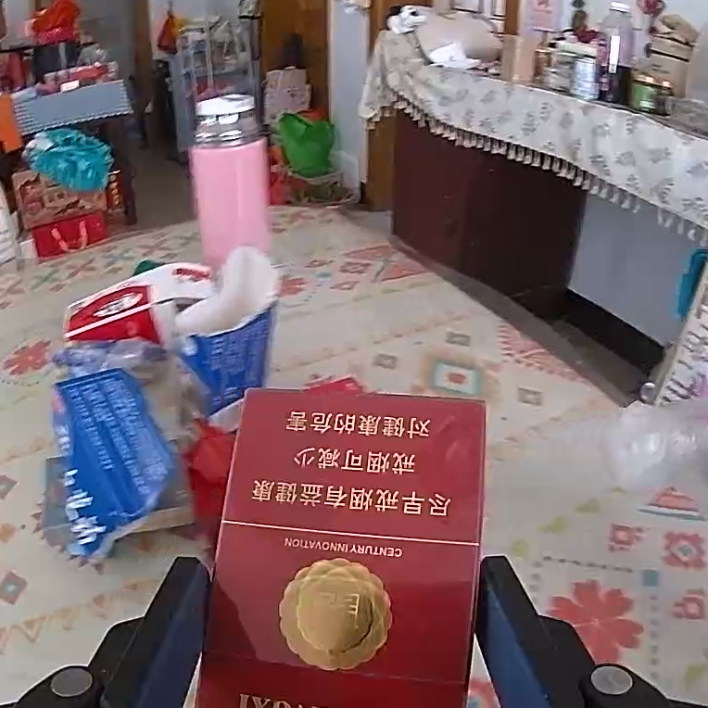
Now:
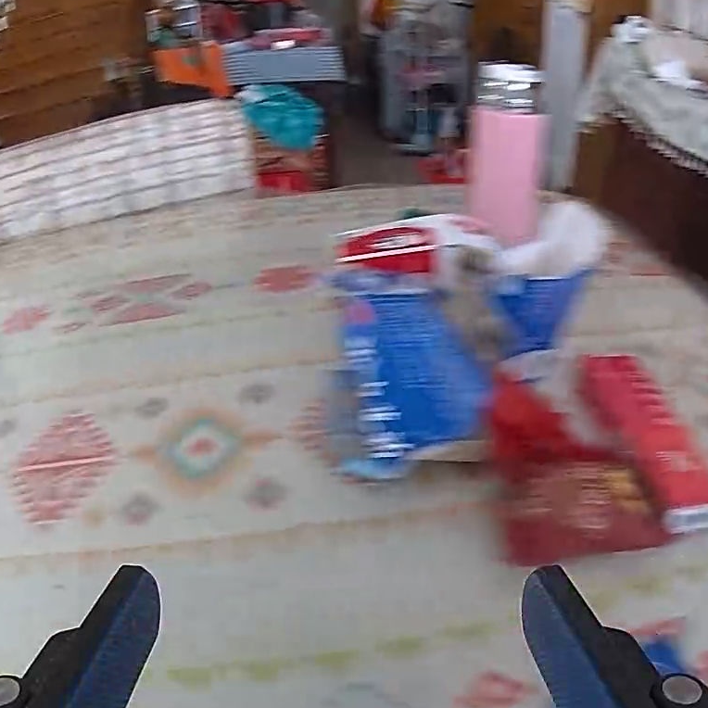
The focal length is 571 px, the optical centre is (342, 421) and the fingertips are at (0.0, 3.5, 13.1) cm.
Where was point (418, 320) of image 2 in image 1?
[109, 398]
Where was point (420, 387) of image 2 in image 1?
[111, 467]
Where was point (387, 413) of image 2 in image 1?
[80, 500]
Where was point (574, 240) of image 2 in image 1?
[251, 284]
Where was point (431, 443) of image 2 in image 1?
[123, 521]
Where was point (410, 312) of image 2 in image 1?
[101, 391]
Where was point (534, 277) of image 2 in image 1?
[207, 334]
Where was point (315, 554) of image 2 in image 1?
[53, 639]
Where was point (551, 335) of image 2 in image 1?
[256, 378]
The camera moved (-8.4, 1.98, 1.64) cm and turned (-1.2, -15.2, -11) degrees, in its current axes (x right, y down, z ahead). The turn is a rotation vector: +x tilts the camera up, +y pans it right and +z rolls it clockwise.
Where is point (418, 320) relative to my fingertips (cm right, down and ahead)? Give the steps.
Same point in image 1: (109, 398)
Lens distortion: too large to triangulate
Depth by eye ~ 31.2 cm
Right of the camera = (x - centre x) * depth / focal length = (418 - 342) * 31.2 / 571 = 4.2 cm
Down from the camera = (y - centre y) * depth / focal length = (320 - 421) * 31.2 / 571 = -5.5 cm
From the fingertips = (right, down, depth) - fingertips = (4.2, -5.5, 31.2) - (0.0, 3.5, 13.1) = (4.2, -9.0, 18.1) cm
Between the fingers? no
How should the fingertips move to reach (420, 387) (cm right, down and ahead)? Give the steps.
Same point in image 1: (111, 467)
Lens distortion: too large to triangulate
Depth by eye ~ 29.2 cm
Right of the camera = (x - centre x) * depth / focal length = (420 - 342) * 29.2 / 571 = 4.0 cm
Down from the camera = (y - centre y) * depth / focal length = (387 - 421) * 29.2 / 571 = -1.7 cm
From the fingertips = (right, down, depth) - fingertips = (4.0, -1.7, 29.2) - (0.0, 3.5, 13.1) = (4.0, -5.2, 16.1) cm
Between the fingers? no
